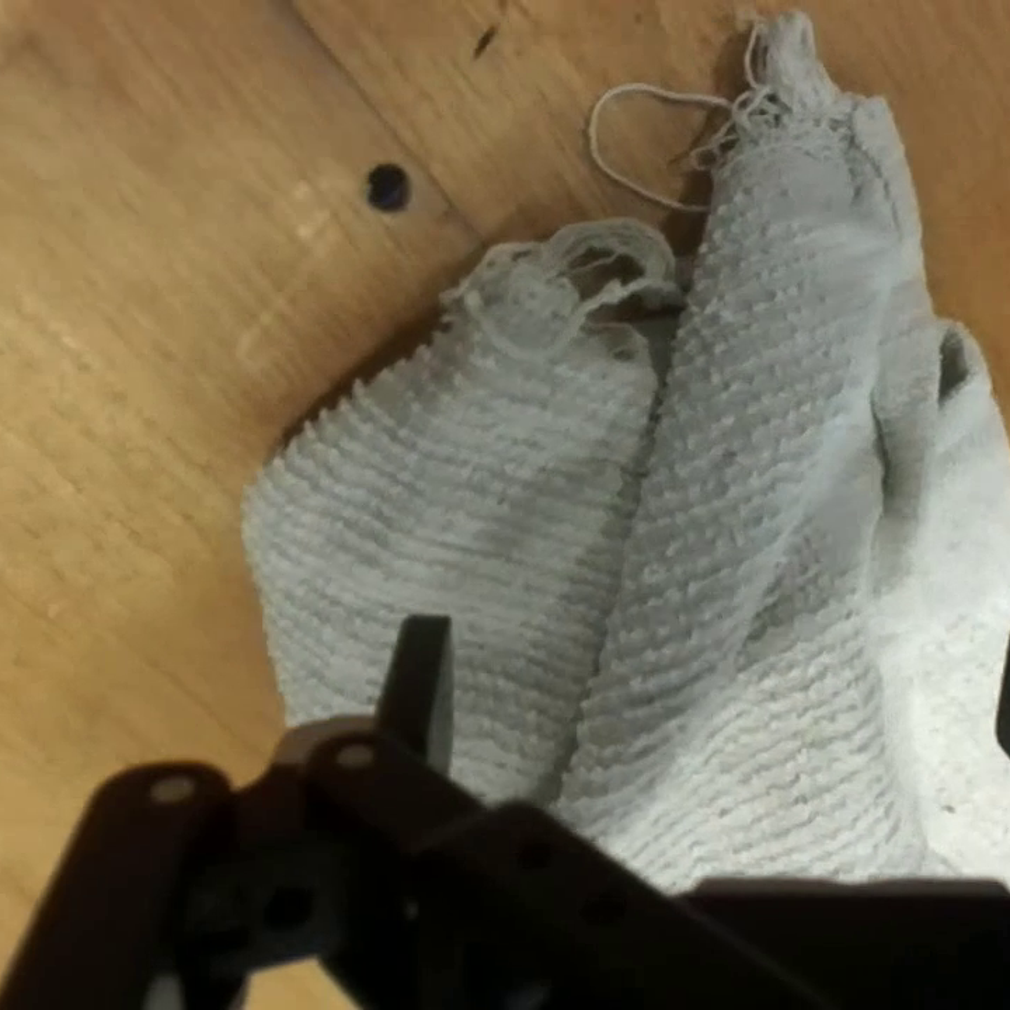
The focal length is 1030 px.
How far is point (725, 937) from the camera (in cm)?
7.8
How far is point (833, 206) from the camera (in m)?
0.199
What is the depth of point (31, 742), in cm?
24.4
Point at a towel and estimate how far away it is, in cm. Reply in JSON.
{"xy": [703, 516], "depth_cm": 19.5}
